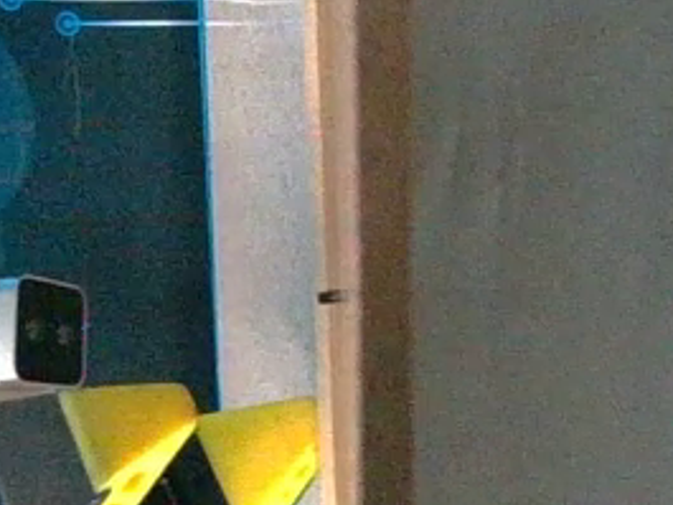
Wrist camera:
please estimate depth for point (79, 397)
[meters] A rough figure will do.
0.31 m
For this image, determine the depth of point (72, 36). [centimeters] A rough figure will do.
75 cm
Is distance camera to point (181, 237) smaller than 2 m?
Yes
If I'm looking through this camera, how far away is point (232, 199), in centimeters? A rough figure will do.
64 cm
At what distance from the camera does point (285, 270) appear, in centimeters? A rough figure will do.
51 cm
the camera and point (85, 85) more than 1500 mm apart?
No
